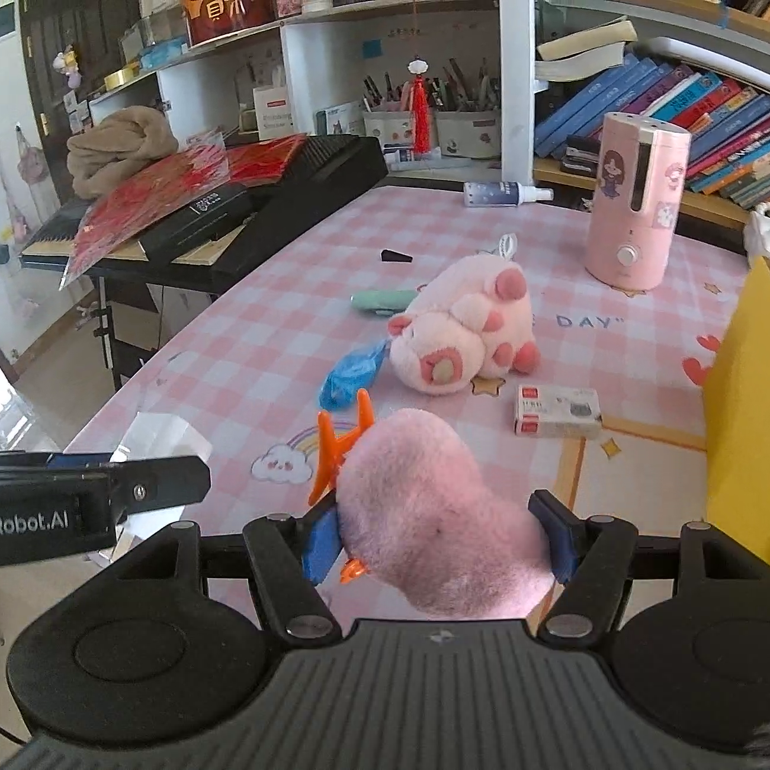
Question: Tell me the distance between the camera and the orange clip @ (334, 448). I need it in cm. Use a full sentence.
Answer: The orange clip @ (334, 448) lies at roughly 13.7 cm from the camera.

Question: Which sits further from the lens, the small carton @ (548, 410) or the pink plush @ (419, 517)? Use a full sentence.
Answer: Comparing the pink plush @ (419, 517) with the small carton @ (548, 410), the object at greater depth is the small carton.

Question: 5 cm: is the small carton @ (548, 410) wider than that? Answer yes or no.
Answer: no

